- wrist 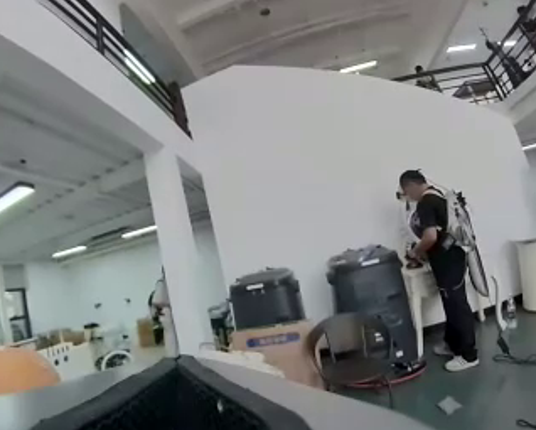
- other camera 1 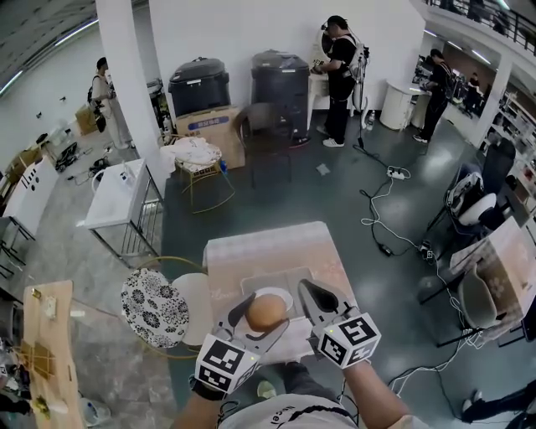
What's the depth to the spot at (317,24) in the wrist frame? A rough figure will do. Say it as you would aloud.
Five hundred seventy-two centimetres.
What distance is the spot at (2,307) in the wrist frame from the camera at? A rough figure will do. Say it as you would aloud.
Three hundred nine centimetres.
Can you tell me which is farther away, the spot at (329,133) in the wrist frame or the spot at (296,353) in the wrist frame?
The spot at (329,133) in the wrist frame.
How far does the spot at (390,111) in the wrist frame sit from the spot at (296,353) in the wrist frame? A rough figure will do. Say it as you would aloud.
Two hundred sixty-eight centimetres.
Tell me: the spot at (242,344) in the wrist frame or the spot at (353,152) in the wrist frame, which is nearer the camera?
The spot at (242,344) in the wrist frame.
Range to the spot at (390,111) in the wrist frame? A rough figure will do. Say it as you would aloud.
Two hundred ninety centimetres.
